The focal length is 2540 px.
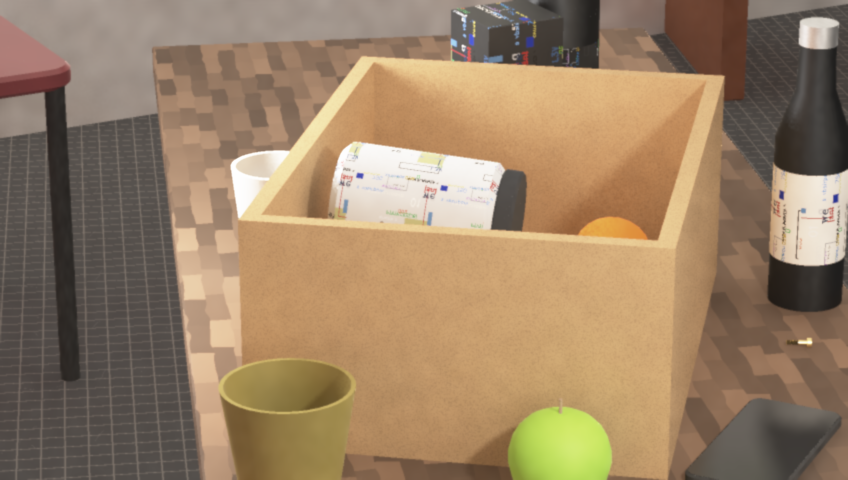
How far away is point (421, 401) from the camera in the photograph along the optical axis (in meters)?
1.76

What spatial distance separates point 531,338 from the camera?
173.1cm

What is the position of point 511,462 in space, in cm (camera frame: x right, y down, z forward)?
(5.8, 14.9, 169.9)

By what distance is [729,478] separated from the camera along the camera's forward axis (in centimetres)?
173.1

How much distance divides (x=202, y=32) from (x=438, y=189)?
2956 mm

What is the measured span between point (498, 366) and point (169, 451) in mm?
1695

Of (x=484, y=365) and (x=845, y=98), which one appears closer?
(x=484, y=365)

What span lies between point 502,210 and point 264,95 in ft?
2.55

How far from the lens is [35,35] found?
180.76 inches

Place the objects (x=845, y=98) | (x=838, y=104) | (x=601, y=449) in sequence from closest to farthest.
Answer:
(x=601, y=449) < (x=838, y=104) < (x=845, y=98)

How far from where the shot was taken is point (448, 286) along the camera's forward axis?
5.673ft

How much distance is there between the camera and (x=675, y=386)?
176.4cm

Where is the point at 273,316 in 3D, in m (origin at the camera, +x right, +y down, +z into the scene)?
(-0.104, 0.053, 1.762)

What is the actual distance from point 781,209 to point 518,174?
26.4cm

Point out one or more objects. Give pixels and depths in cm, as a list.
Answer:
- bottle [810,181]: 199.4 cm

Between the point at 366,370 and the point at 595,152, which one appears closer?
the point at 366,370

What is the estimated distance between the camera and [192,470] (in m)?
3.33

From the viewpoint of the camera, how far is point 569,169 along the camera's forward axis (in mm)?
2095
